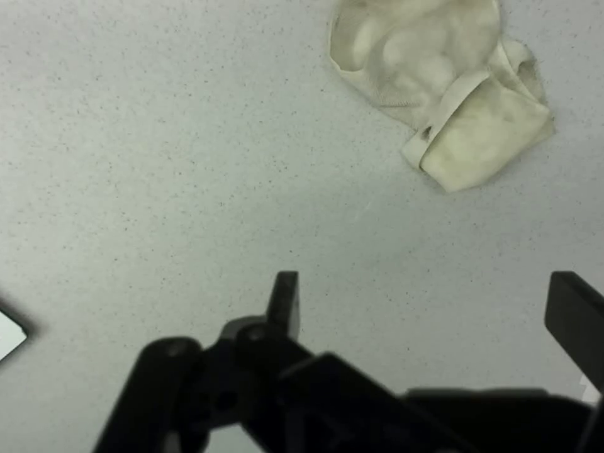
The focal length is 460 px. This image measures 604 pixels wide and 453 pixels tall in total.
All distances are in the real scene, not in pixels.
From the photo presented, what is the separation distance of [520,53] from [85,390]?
59.6 cm

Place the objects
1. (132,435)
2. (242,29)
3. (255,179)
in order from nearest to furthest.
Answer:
(132,435) < (242,29) < (255,179)

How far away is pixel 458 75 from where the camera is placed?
42.7 centimetres

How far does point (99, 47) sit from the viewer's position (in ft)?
1.383

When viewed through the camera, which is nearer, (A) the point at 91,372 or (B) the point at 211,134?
(B) the point at 211,134

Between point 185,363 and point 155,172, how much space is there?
0.388 meters

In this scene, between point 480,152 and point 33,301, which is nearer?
point 480,152

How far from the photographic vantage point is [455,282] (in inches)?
20.89

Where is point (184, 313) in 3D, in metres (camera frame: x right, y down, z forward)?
(-0.130, 0.097, 0.522)

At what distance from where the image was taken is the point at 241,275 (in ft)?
1.670

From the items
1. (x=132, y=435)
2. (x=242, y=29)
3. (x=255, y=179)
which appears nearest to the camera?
(x=132, y=435)

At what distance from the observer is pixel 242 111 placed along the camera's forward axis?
17.63 inches

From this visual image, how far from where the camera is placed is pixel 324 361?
0.318ft

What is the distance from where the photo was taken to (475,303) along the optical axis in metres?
0.543

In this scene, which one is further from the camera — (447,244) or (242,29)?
(447,244)

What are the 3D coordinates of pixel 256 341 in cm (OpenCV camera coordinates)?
(-1.1, 2.8, 11.3)

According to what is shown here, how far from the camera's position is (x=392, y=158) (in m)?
0.470

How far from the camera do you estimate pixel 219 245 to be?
0.494 metres

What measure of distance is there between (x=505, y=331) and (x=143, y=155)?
46.7cm

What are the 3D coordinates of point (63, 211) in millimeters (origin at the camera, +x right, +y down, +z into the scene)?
(-235, -15, 473)

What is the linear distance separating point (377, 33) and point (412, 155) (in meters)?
0.123

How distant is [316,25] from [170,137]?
17.4 cm

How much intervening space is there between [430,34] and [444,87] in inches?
1.94
